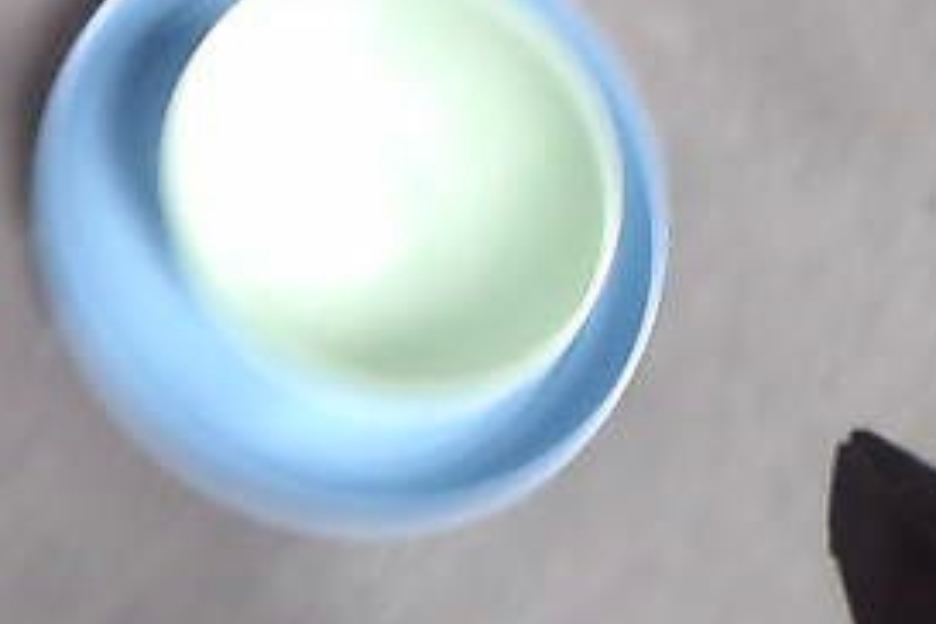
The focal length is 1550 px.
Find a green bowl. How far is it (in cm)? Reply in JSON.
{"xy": [389, 162], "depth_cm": 50.6}
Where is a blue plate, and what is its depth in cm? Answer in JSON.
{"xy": [313, 461], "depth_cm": 46.5}
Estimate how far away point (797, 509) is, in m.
0.512
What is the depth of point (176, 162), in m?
0.452
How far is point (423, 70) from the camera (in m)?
0.496
